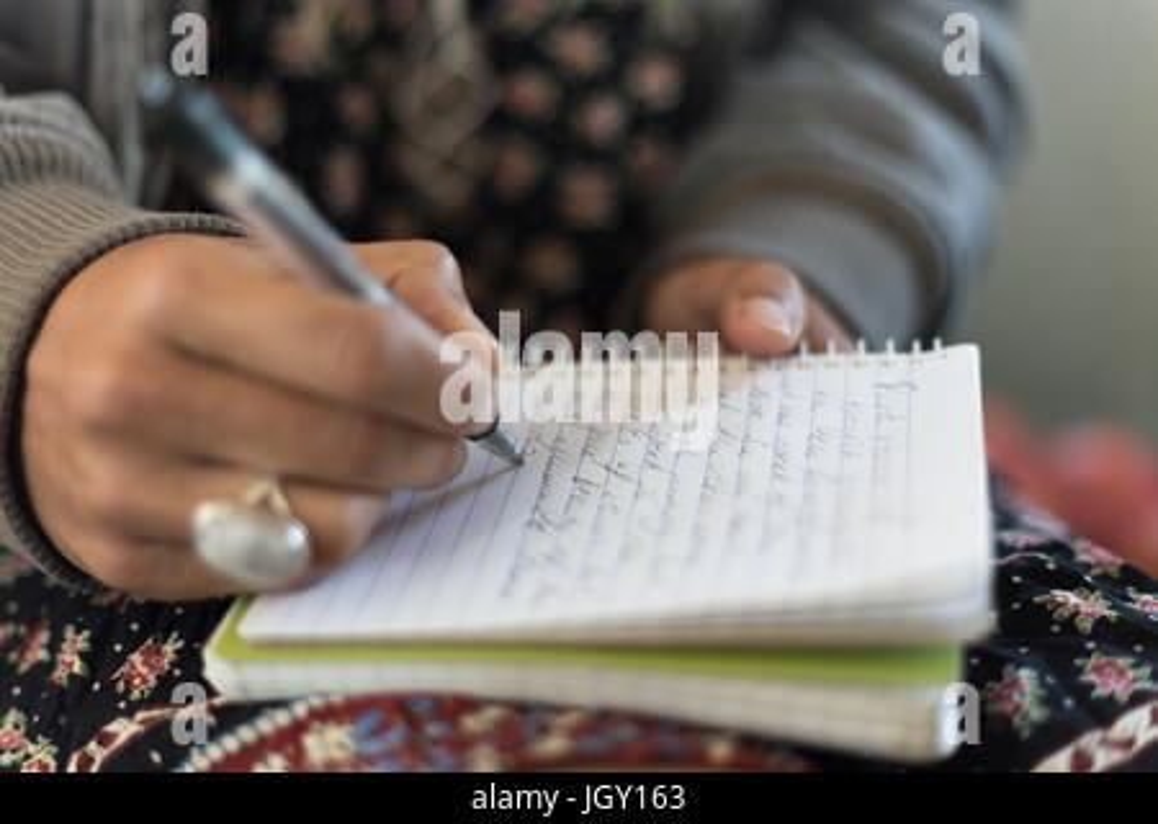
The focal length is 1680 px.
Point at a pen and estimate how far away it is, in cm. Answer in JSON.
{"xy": [268, 204], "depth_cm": 30.0}
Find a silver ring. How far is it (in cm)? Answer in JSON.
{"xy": [253, 539], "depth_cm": 31.9}
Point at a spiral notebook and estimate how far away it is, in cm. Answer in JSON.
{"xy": [685, 562], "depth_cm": 32.4}
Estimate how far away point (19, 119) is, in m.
0.409
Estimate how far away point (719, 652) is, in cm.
31.2
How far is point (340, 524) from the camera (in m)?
0.329
